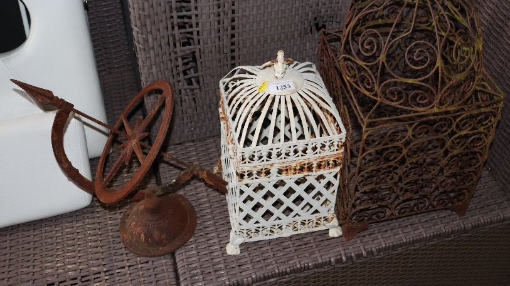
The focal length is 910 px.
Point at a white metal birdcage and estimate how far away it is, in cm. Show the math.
Position in the image: (280, 152)
Edge pixels: (278, 54), (281, 234)
Apparent size = √((281 - 278)² + (234 - 54)²) = 180 px
Actual size ≈ 29.8 cm
Depth = focal length × actual size / apparent size = 910 × 29.8 / 180 = 150.7 cm
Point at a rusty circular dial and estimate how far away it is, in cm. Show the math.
Position in the image: (134, 143)
Edge pixels: (103, 201), (167, 82)
Apparent size = √((167 - 103)² + (201 - 82)²) = 135 px
Actual size ≈ 21.7 cm
Depth = focal length × actual size / apparent size = 910 × 21.7 / 135 = 146.3 cm
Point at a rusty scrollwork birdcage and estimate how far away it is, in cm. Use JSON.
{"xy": [409, 96], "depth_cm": 147.7}
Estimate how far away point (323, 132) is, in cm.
149.4
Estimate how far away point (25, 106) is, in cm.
158.9
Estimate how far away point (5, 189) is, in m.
1.59
